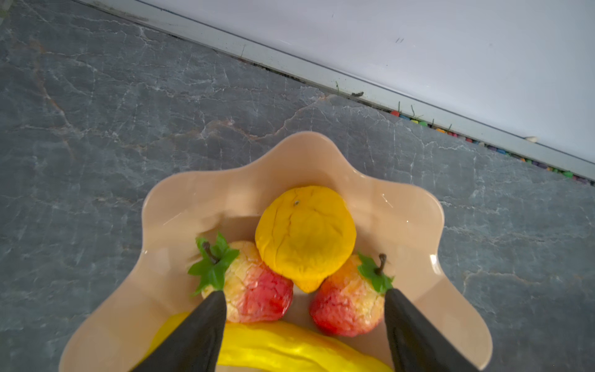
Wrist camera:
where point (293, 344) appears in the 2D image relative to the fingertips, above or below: Below.
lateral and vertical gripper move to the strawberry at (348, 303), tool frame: 1.4 inches to the right, 2.0 inches down.
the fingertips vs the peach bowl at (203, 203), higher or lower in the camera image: Lower.
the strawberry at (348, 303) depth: 5.9 inches.
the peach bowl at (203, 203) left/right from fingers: 2.6 inches to the left.
